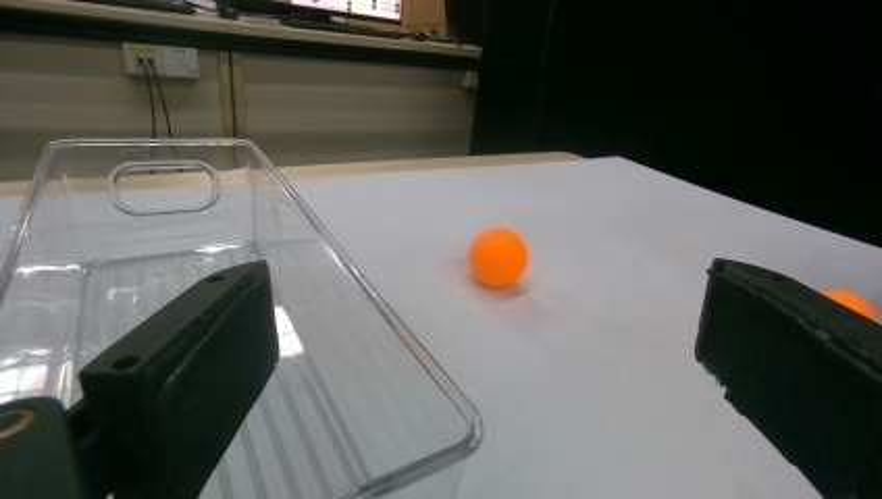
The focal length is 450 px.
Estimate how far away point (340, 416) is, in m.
0.19
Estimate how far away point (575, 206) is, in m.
0.47
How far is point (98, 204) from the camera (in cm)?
25.5
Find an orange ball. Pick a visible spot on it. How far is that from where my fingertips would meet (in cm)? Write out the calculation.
Where the fingertips would meet: at (479, 279), depth ~ 11.4 cm
Orange ball: at (498, 250), depth ~ 29.1 cm
Forward = object depth - fingertip depth = 29.1 - 11.4 = 17.7 cm
Right of the fingertips ~ 2.7 cm
Down from the fingertips ~ -0.7 cm
Straight-line distance = sqrt(forward**2 + right**2 + down**2) = sqrt(17.7**2 + 2.7**2 + (-0.7)**2) = 17.9 cm
